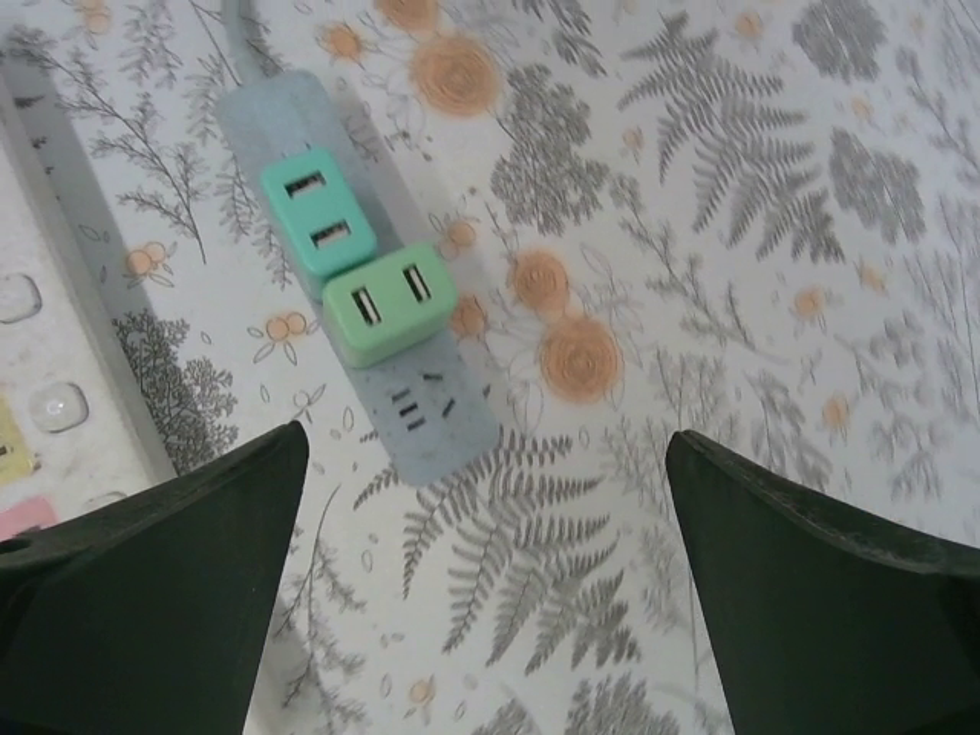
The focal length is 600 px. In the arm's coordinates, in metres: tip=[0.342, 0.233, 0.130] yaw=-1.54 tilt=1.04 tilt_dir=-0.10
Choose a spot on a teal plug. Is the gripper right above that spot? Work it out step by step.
Teal plug: at (389, 305)
Spot straight below the gripper: (438, 450)
Gap right in the image ≈ -0.023 m
Gap up in the image ≈ 0.045 m
Image right, in the arm's axes = (cos(yaw), sin(yaw)) = (cos(-1.54), sin(-1.54)) = (0.031, -1.000)
Image up, in the arm's axes = (-sin(yaw), cos(yaw)) = (1.000, 0.031)
Move = gap right × image right + gap up × image up = -0.023 × (0.031, -1.000) + 0.045 × (1.000, 0.031) = (0.044, 0.024) m
New position = tip + move = (0.342, 0.233) + (0.044, 0.024) = (0.386, 0.257) m
Distance to move = √(0.044² + 0.024²) = 0.050 m
Lined up (within 0.02 m)? 0.050 ≥ 0.02, so no
